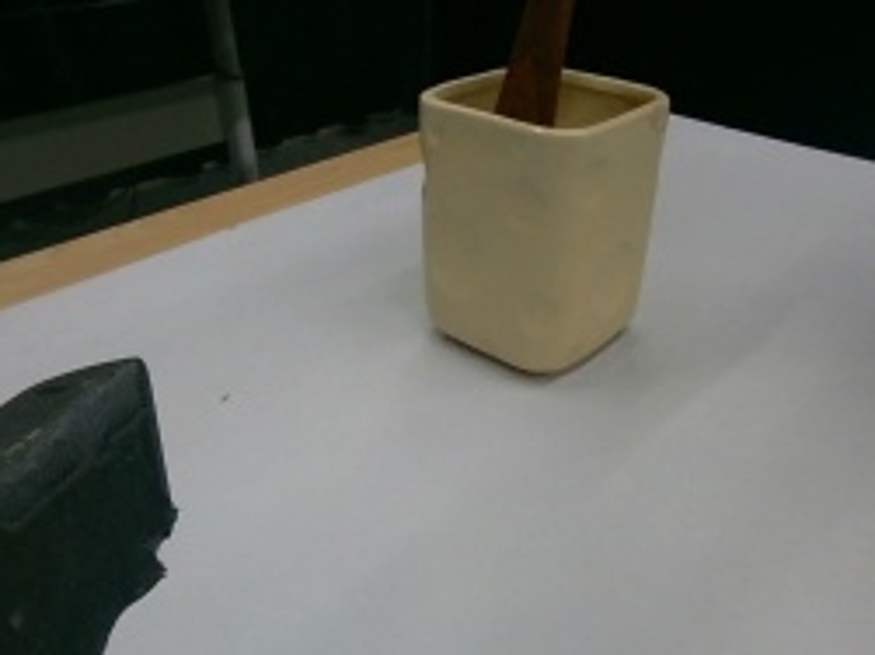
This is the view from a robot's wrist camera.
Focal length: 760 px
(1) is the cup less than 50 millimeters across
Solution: no
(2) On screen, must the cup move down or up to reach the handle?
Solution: up
